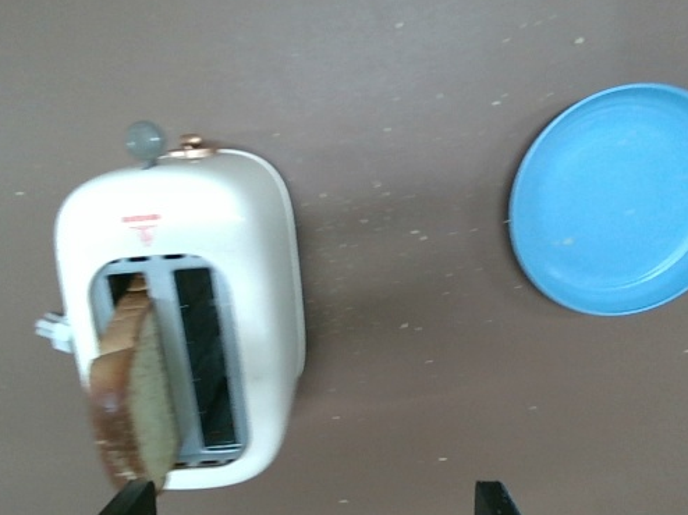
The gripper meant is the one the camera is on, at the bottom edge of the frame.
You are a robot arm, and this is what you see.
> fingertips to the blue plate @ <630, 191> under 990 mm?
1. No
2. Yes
2.
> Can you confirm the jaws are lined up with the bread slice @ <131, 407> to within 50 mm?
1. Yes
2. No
2.
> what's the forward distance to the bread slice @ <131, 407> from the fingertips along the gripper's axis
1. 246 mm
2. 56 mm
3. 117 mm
3.
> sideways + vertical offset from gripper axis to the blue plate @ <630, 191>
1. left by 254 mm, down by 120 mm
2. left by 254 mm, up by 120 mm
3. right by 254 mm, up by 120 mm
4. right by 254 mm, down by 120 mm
3.
